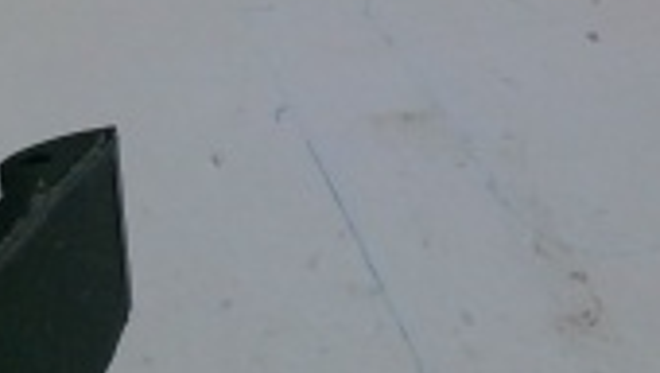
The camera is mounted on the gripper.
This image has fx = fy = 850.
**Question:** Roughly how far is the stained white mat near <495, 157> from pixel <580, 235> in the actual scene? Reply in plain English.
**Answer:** That's roughly 43 millimetres.

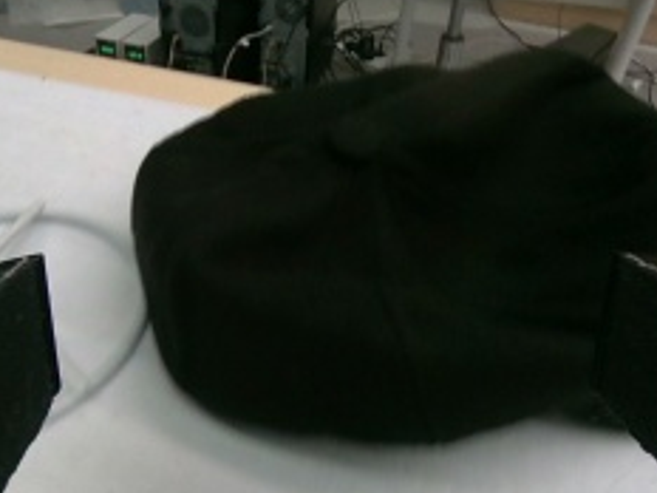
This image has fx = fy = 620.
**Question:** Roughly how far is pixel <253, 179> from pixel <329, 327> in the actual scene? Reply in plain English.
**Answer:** That's roughly 66 millimetres.

